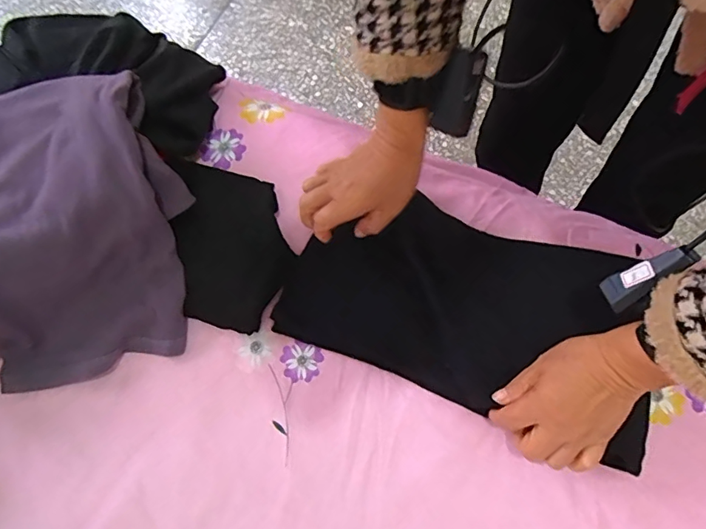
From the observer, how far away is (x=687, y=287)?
0.329 metres

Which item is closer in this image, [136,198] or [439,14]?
[439,14]

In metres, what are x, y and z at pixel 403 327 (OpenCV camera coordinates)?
(0.055, 0.068, 0.520)

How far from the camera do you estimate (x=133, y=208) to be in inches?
19.08

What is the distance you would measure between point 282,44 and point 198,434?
3.863 feet

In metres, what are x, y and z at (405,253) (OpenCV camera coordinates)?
(0.058, -0.012, 0.531)

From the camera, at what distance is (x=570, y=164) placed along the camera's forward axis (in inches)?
45.95

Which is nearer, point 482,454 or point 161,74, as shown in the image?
point 482,454

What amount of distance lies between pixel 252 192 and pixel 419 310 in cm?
24.5

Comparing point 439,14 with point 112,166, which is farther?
point 112,166

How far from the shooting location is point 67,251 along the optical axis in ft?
1.542

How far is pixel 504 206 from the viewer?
572mm

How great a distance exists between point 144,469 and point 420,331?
0.317m

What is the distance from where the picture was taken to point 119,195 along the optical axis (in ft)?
1.554

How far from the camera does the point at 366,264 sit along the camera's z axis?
20.93 inches

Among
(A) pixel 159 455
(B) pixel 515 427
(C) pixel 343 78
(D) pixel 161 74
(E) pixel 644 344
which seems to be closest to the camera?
(E) pixel 644 344

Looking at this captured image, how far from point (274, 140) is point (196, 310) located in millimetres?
239

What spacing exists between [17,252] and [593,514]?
1.967ft

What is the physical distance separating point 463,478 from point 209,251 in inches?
14.10

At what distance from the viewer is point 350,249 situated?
53.7 cm

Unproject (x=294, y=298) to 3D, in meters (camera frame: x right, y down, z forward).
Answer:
(-0.064, 0.038, 0.528)

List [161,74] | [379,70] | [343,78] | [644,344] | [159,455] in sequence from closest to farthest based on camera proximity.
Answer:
[644,344]
[379,70]
[159,455]
[161,74]
[343,78]

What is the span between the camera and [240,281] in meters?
0.533
